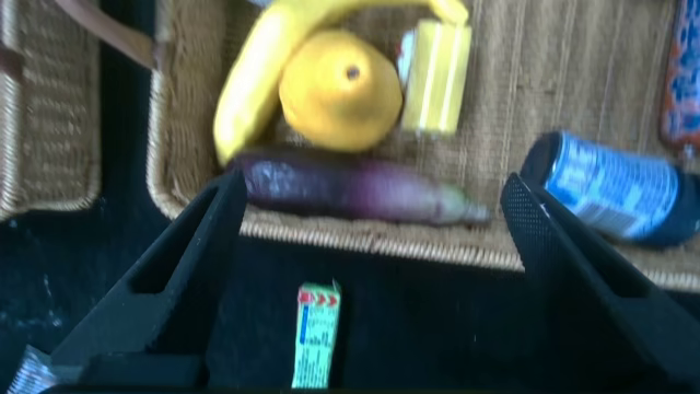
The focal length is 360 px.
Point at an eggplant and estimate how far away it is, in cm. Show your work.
Position in the image: (350, 187)
Edges: (355, 219), (362, 161)
Apparent size = sqrt((362 - 355)^2 + (219 - 161)^2) = 58 px
Real size: about 3.5 cm
Distance from the camera = focal length * real size / apparent size = 360 * 3.5 / 58 = 21.7 cm
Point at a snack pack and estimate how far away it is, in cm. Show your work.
Position in the image: (315, 333)
Edges: (297, 333), (336, 336)
Apparent size = sqrt((336 - 297)^2 + (336 - 333)^2) = 39 px
Real size: about 2.8 cm
Distance from the camera = focal length * real size / apparent size = 360 * 2.8 / 39 = 25.8 cm
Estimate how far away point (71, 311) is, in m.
0.294
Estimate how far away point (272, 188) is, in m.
0.215
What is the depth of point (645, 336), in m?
0.067
